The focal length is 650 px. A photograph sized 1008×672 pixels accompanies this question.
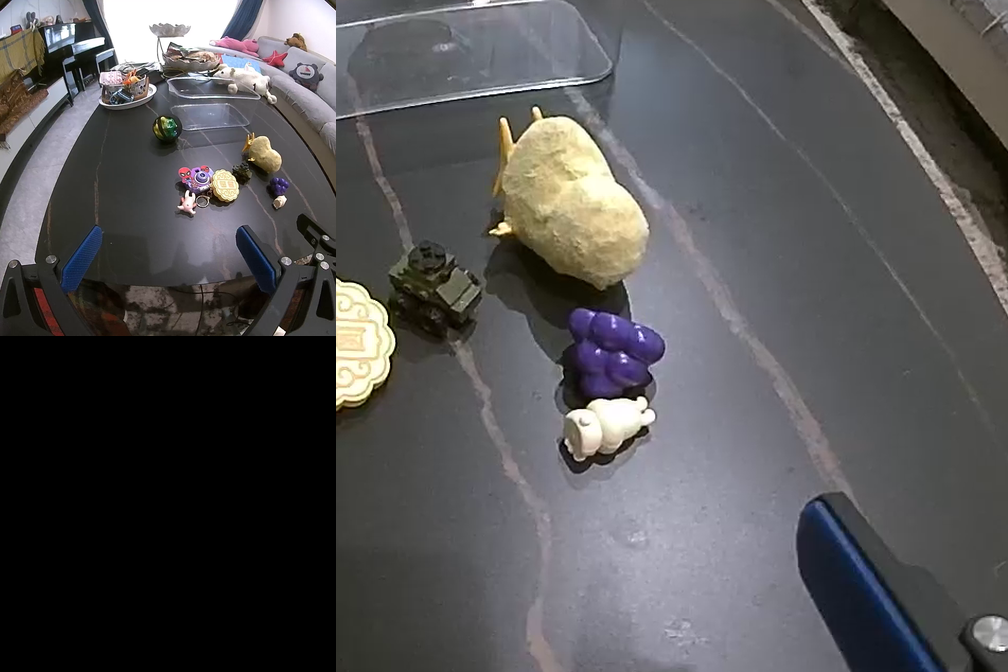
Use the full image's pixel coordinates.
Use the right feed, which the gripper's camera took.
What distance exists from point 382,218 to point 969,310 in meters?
0.32

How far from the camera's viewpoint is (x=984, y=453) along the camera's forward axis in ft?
0.93

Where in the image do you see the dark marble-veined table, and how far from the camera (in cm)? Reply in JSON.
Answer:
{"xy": [782, 466], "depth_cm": 26.0}

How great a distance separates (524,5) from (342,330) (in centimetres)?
21.7

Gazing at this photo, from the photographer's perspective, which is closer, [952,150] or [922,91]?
[952,150]

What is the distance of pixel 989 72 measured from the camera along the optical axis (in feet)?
3.10

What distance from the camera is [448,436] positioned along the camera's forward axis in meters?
0.24

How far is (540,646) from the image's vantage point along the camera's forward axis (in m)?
0.20

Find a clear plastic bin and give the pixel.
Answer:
[443,21]

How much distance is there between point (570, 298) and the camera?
0.29 m

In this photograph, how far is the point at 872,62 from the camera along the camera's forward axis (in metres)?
1.32

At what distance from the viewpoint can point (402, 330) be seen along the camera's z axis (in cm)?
26.4

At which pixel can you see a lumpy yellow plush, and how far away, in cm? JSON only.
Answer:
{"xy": [575, 212], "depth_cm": 25.7}

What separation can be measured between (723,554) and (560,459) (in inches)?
2.84

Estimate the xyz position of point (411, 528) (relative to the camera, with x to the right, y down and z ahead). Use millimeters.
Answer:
(-92, 71, 216)

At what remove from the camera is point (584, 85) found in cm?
39.6

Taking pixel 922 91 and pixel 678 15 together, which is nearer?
pixel 678 15

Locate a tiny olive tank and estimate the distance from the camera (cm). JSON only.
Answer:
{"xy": [438, 289], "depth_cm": 25.3}

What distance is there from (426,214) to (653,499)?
18.1cm

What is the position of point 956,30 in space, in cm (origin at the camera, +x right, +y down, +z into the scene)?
(53.0, -52.4, 99.2)
